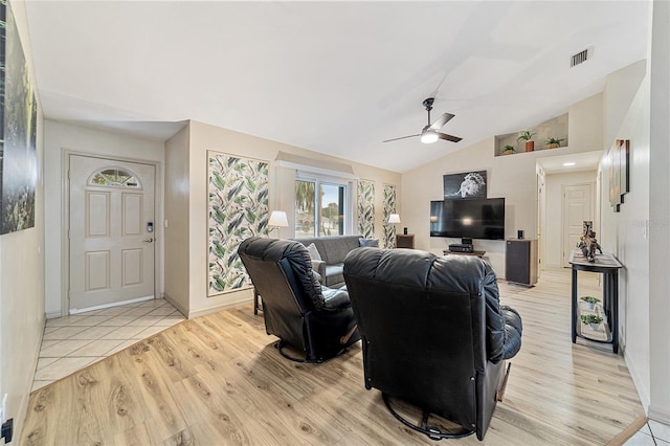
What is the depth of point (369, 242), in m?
5.047
